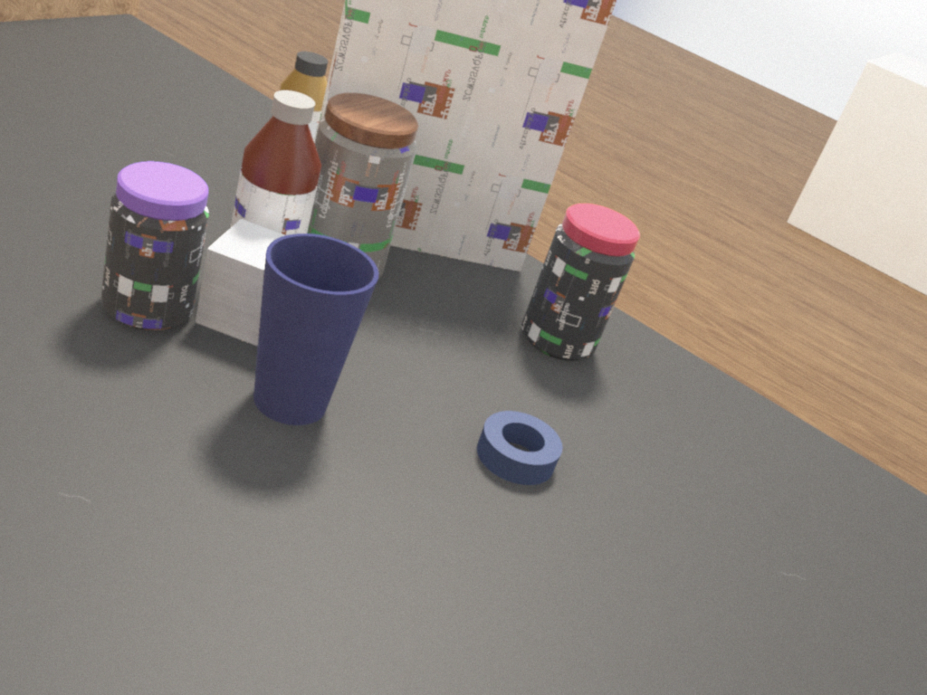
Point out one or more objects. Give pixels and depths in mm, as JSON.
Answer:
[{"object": "jar", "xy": [154, 245], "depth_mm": 693}]

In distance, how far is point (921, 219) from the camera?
3.358 m

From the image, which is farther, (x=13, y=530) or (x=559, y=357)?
(x=559, y=357)

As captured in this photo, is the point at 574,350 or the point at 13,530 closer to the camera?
the point at 13,530

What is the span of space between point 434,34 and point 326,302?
0.312m

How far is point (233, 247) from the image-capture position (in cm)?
73.8

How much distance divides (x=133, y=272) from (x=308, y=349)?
147 millimetres

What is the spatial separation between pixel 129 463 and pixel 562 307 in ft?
1.198

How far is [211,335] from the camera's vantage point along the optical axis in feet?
2.476

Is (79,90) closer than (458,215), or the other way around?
(458,215)

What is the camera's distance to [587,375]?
2.803 feet

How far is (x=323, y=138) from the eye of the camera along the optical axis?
800 millimetres

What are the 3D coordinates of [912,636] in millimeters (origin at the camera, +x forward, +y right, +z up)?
(694, 303, -195)

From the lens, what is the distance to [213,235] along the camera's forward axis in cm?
87.2

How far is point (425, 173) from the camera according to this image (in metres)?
0.906

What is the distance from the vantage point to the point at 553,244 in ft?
2.720

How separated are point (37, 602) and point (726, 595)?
16.53 inches

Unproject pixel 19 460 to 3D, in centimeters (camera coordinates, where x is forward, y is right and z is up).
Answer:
(60.1, -26.0, -6.6)
